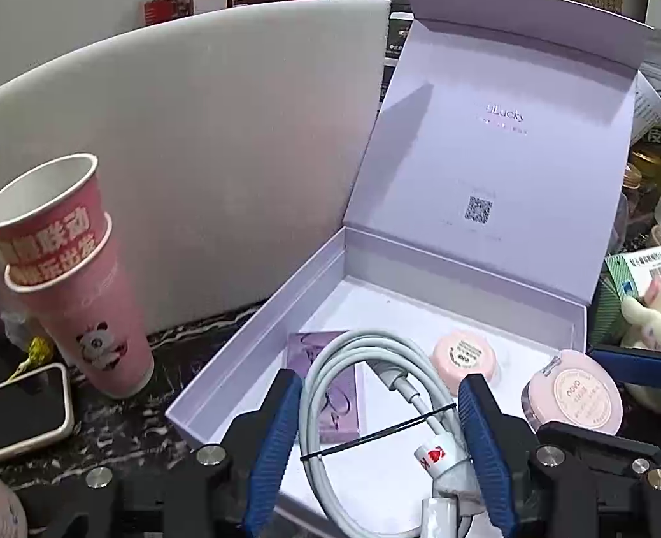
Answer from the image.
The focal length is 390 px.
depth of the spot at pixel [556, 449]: 7.1 cm.
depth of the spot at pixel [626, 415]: 23.6 cm.
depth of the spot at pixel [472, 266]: 30.0 cm.
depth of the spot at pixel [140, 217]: 26.9 cm.
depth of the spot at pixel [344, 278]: 37.6 cm.
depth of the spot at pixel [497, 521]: 6.6 cm.
